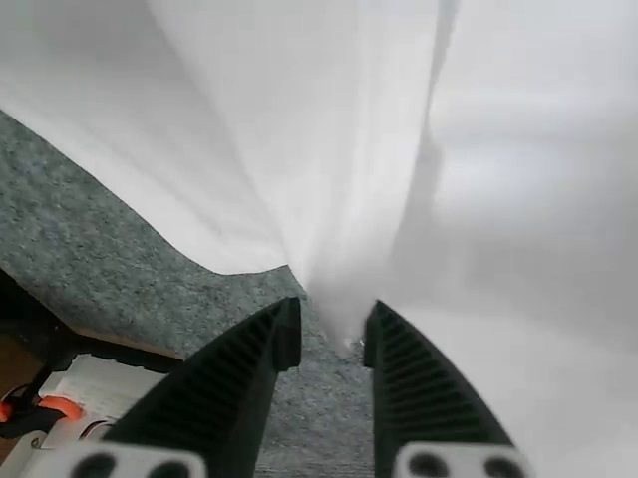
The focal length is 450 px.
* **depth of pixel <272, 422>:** 24.4 cm
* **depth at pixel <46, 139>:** 14.8 cm
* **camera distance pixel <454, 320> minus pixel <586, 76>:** 6.0 cm
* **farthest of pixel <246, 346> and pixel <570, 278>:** Pixel <570, 278>
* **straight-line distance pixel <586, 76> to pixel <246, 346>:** 10.1 cm
